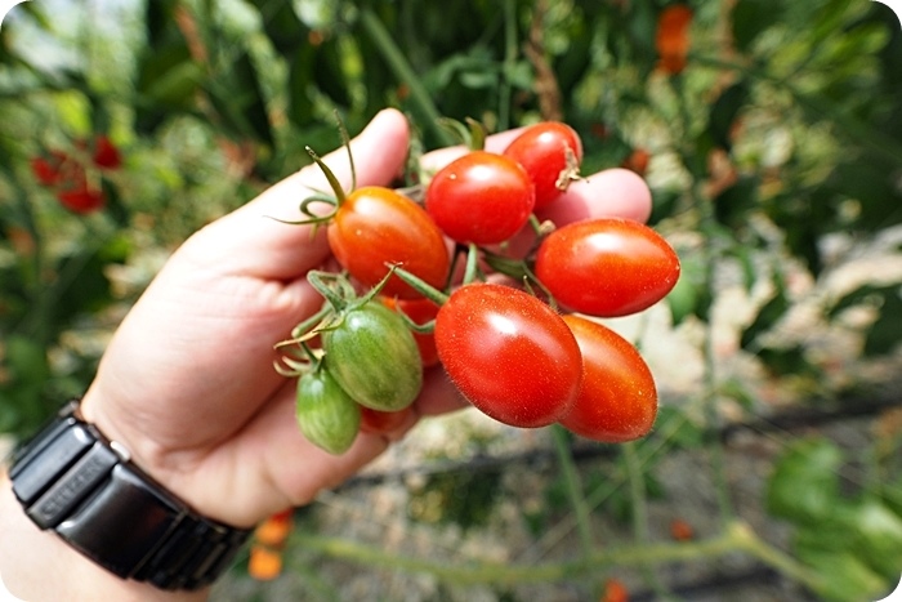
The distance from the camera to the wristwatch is 246 mm.
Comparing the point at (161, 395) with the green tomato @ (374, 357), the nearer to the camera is the green tomato @ (374, 357).
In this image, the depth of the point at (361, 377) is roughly 179 mm.
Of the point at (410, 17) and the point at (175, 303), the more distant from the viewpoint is the point at (410, 17).
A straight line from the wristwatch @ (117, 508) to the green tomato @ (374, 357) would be 118 mm long.
